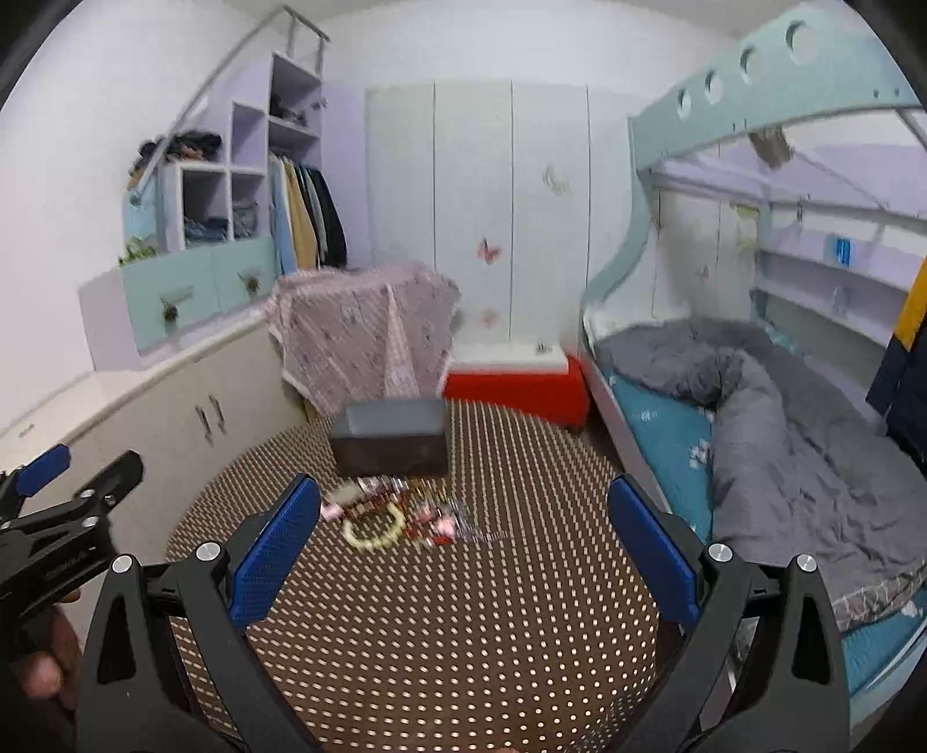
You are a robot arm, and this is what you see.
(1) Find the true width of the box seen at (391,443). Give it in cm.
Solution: 14.2 cm
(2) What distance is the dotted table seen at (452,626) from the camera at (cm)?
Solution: 24.1 cm
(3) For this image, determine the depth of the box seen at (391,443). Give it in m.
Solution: 0.406 m
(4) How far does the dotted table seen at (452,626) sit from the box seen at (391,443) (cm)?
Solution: 22.0 cm
